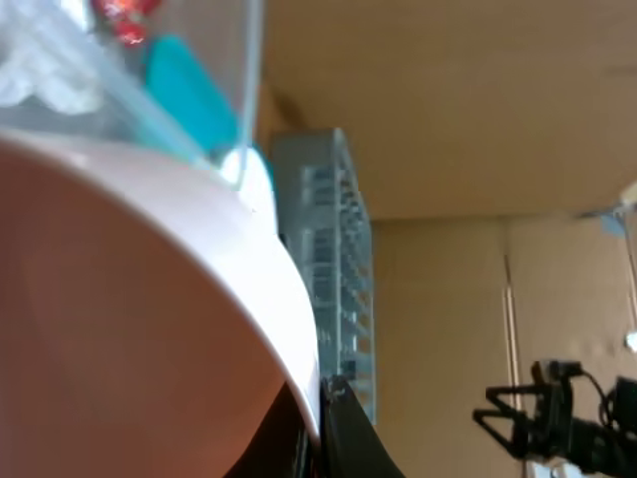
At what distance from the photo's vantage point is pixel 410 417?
3.578 feet

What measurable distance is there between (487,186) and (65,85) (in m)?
0.905

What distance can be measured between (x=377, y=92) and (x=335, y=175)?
0.542 ft

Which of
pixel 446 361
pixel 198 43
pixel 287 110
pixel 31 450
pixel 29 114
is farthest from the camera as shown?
pixel 446 361

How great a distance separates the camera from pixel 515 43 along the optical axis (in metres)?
0.571

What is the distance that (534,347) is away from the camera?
3.528 ft

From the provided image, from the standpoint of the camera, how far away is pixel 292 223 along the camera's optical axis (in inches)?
23.97

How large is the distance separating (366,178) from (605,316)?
0.693 meters

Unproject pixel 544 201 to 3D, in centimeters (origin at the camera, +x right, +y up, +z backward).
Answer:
(54.2, 9.1, -103.0)

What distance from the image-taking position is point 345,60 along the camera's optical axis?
61.2 centimetres

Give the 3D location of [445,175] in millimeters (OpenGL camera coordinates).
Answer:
(273, 136, -932)

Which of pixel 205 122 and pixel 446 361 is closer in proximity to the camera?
pixel 205 122

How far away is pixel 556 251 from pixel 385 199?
1.598 ft

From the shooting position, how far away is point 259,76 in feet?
1.951

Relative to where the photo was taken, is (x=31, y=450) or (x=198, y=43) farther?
(x=198, y=43)

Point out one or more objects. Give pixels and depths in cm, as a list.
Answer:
- bowl (92, 292): 11.7 cm

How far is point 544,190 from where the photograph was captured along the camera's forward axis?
3.203 ft

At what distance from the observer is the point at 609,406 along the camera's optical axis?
547mm
